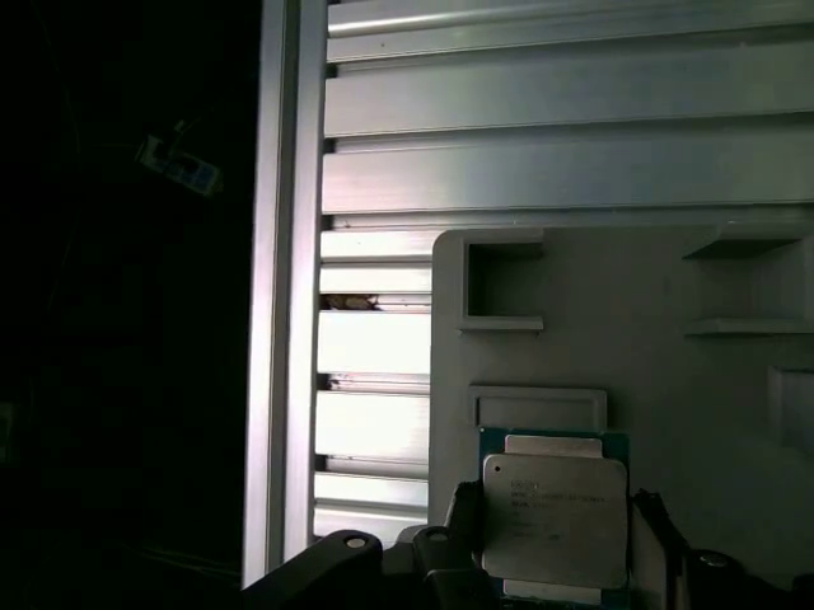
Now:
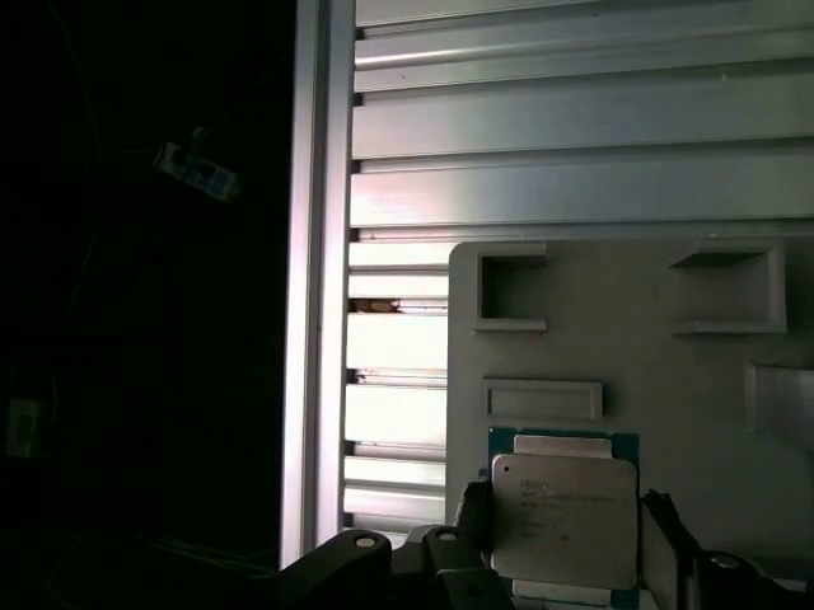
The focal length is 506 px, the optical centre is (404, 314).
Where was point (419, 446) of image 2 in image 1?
[398, 461]
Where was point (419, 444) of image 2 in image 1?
[398, 458]
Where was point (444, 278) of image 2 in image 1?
[427, 271]
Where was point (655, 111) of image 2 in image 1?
[665, 82]
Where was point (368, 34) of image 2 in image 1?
out of view
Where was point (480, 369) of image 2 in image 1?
[467, 373]
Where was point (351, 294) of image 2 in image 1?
[323, 289]
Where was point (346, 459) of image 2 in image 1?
[317, 475]
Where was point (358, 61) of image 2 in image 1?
[331, 28]
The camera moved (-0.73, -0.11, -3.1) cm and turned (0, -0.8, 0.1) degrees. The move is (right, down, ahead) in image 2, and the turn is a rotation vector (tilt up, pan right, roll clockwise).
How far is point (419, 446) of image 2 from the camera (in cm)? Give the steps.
In image 1: (398, 461)
Lens distortion: small
With the camera's turn undone = (398, 461) rotated by (0, 0.8, -0.1) degrees = (405, 461)
Shift in y = 461 - 446 = 15 px
Pixels from centre = 461 - 314 = 147 px
Depth = (focal length · move down - pixels from centre · move ahead) / shift = (506 · (-0.11) - 147 · (-3.1)) / 15 = (-55.66 - (-455.7)) / 15 = 400.04 / 15 = 26.7 cm
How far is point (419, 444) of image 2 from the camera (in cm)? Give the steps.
In image 1: (398, 458)
Lens distortion: small
With the camera's turn undone = (398, 458) rotated by (0, 0.8, -0.1) degrees = (405, 458)
Shift in x = 405 - 419 = -14 px
Pixels from centre = 405 - 404 = 1 px
Depth = (focal length · move right - pixels from centre · move ahead) / shift = (506 · (-0.73) - 1 · (-3.1)) / (-14) = (-369.38 - (-3.1)) / (-14) = -366.28 / (-14) = 26.2 cm
